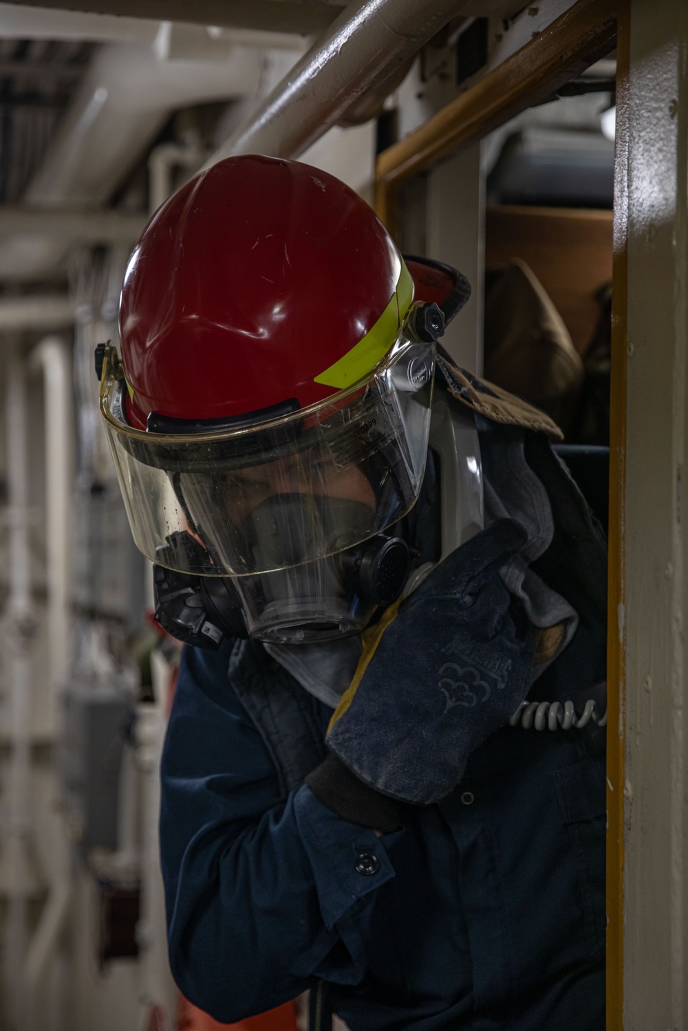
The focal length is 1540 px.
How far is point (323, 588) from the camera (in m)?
1.262
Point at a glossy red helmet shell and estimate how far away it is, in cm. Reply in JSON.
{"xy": [250, 291], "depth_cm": 122.3}
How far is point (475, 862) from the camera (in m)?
1.290
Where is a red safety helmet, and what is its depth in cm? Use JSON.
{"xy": [268, 371], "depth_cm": 121.8}
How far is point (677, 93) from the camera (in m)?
1.090
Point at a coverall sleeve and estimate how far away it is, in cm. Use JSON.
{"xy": [253, 861], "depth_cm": 128.7}
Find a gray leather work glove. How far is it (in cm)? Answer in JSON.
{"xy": [430, 686], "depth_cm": 122.4}
